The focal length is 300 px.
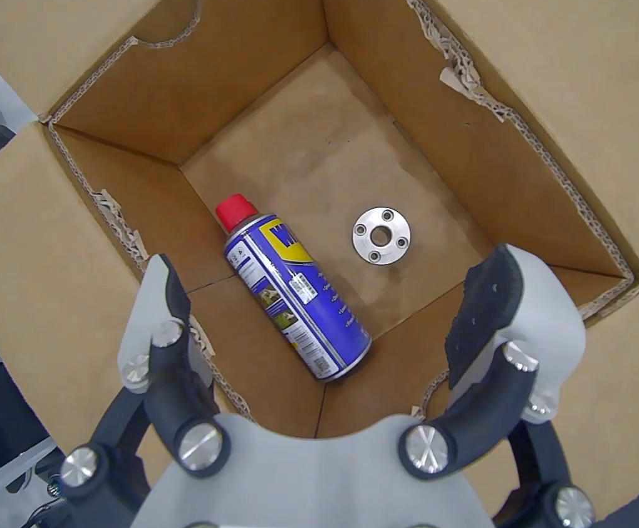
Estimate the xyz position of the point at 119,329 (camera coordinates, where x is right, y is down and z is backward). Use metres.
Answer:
(-0.124, 0.041, -0.186)

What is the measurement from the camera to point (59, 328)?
18.9 cm

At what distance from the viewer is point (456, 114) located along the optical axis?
0.192 metres

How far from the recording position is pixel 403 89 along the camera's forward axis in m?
0.234

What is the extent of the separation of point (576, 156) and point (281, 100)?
27.5 cm

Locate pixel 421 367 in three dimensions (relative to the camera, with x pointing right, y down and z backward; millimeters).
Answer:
(72, 75, -217)

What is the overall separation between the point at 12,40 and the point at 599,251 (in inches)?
15.18

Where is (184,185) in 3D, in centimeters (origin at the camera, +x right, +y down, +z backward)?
(-14.8, -8.4, -32.0)

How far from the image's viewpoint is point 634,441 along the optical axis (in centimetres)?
15.9

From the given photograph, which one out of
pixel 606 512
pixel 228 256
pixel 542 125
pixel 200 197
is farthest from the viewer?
pixel 200 197

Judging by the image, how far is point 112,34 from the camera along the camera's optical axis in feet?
0.563

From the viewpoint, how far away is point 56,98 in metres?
0.183

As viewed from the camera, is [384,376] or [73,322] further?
[384,376]

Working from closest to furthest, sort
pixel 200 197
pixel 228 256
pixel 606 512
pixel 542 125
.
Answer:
pixel 542 125 < pixel 606 512 < pixel 228 256 < pixel 200 197

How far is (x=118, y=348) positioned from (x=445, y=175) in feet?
0.994

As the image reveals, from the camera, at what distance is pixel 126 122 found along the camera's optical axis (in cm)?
23.2

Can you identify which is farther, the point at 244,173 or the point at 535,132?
the point at 244,173

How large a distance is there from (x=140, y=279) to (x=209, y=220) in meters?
0.144

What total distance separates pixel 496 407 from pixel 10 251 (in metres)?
0.278

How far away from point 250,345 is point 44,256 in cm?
14.8

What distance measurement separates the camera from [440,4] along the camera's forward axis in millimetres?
141

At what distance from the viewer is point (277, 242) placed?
274 mm

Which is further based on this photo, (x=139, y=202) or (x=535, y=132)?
(x=139, y=202)
